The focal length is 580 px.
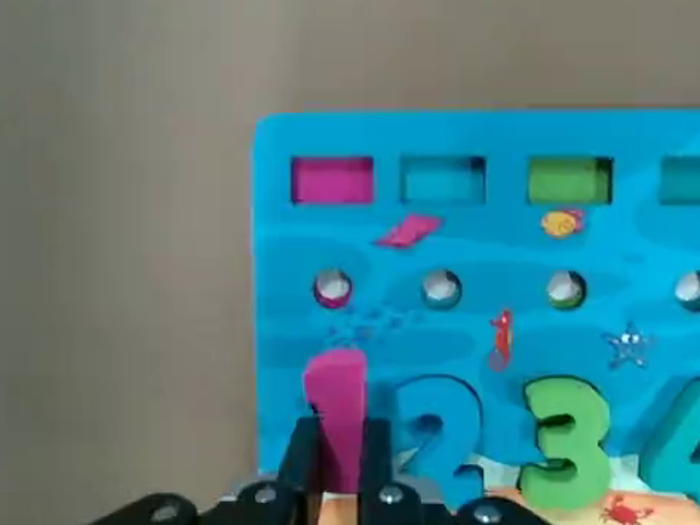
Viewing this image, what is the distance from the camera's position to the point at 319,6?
6.82 inches

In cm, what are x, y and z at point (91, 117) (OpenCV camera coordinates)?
(-8.1, -4.5, 18.3)

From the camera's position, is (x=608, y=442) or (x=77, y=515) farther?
(x=77, y=515)

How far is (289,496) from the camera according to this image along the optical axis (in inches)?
4.44

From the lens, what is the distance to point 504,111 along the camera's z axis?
0.551 feet

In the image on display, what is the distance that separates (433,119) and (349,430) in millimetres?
93

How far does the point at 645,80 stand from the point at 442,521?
0.454 feet

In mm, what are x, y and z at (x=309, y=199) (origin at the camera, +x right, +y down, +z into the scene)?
(-12, -19, 177)

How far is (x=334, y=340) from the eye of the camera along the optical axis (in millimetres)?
178

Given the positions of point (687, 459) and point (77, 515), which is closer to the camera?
point (687, 459)

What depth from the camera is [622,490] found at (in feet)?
0.572

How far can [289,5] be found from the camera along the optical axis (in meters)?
0.174

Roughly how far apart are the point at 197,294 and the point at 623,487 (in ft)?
0.481

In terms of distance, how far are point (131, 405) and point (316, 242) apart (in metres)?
0.082

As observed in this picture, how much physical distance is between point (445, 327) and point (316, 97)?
0.080 meters

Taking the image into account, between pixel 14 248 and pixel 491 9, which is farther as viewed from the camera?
pixel 14 248

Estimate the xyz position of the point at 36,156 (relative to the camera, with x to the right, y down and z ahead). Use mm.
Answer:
(-99, -34, 186)

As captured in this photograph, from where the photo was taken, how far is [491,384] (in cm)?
17.5

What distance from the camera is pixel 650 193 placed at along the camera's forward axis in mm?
166

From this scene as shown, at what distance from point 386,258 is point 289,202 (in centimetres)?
3.4

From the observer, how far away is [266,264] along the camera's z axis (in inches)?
7.03
